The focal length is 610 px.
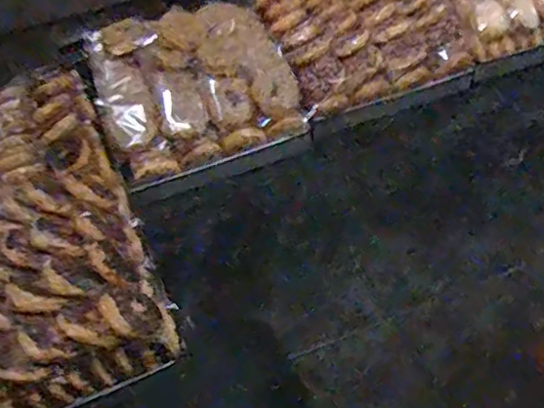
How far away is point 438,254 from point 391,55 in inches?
17.21

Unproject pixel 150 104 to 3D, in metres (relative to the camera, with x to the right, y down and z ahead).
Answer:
(-0.248, -0.203, 1.283)

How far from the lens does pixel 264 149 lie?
51.01 inches

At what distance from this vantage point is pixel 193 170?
1.283m

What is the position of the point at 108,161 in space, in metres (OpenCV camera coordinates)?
(-0.328, -0.084, 1.256)

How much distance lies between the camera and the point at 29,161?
127.8 centimetres

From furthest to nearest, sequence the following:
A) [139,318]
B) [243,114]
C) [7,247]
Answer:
[243,114], [7,247], [139,318]

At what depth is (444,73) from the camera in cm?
135.6

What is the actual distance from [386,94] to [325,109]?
146 millimetres

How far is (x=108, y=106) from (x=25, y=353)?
56.0 centimetres

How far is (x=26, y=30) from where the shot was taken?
153.2cm

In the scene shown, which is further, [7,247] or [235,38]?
[235,38]

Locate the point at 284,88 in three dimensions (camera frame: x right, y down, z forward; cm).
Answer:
(2.8, -24.1, 128.7)

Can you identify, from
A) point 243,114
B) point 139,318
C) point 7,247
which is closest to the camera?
point 139,318

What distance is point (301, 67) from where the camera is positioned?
1310mm

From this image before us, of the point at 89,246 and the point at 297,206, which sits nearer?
the point at 89,246

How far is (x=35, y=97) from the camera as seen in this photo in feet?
4.447

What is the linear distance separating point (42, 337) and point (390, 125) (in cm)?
83.7

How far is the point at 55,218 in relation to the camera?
3.571ft

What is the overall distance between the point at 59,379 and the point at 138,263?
0.233 meters

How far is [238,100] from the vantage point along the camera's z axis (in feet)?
4.137

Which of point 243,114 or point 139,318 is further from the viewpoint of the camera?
point 243,114

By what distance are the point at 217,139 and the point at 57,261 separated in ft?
1.376
